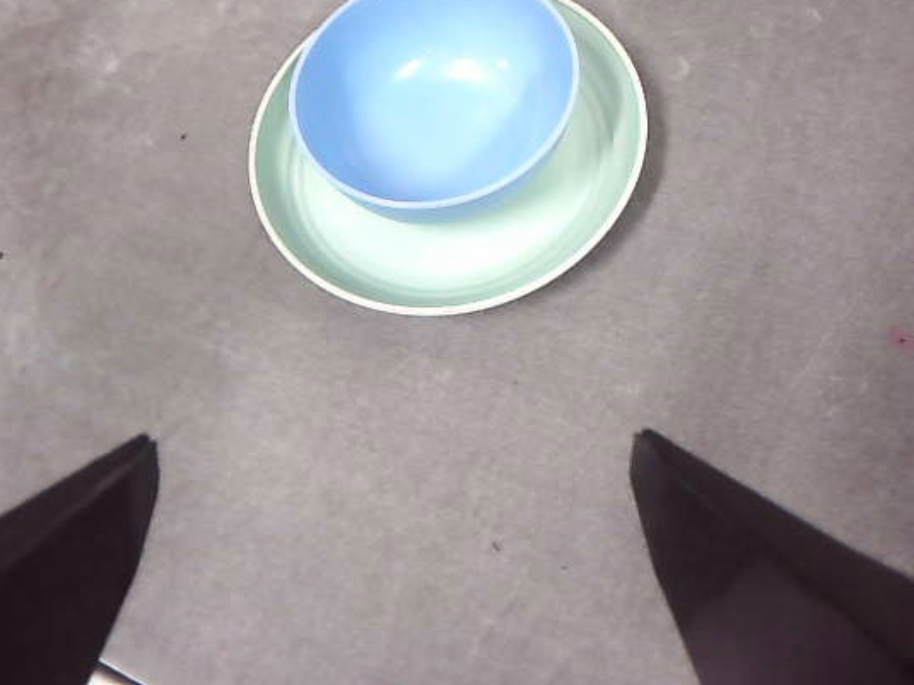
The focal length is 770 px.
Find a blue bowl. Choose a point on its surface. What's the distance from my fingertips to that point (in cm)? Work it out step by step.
Where the fingertips would meet: pixel (400, 457), depth ~ 12.3 cm
Blue bowl: pixel (436, 86), depth ~ 42.9 cm
Forward = object depth - fingertip depth = 42.9 - 12.3 = 30.6 cm
Right of the fingertips ~ 2.2 cm
Down from the fingertips ~ -13.4 cm
Total distance = sqrt(forward**2 + right**2 + down**2) = sqrt(30.6**2 + 2.2**2 + (-13.4)**2) = 33.5 cm
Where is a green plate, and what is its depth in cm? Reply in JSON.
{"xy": [477, 262], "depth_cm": 37.8}
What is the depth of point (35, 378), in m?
0.40
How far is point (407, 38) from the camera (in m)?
0.42
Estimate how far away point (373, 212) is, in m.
0.36
